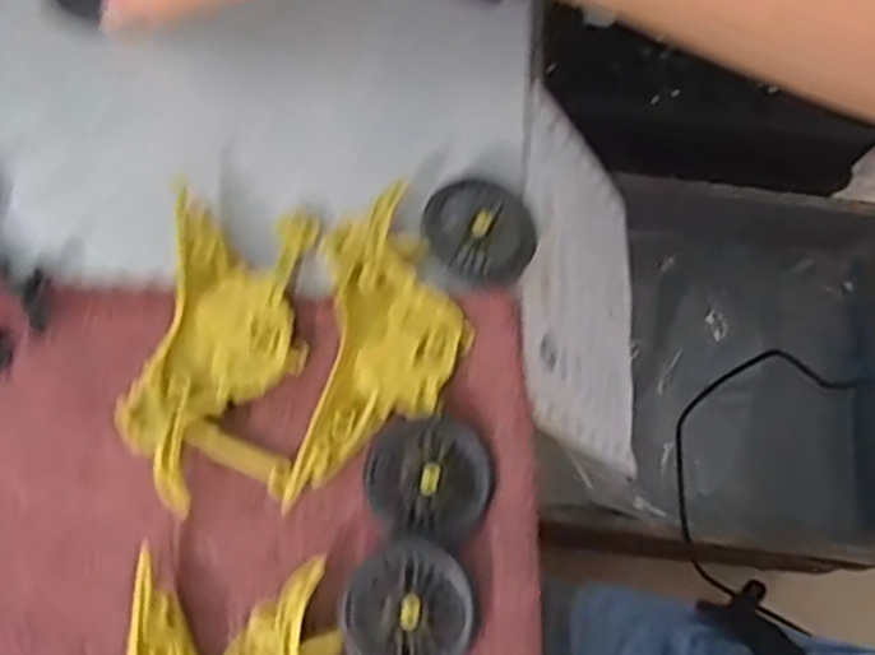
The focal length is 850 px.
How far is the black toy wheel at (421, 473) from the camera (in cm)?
25.4
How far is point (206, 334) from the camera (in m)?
0.257
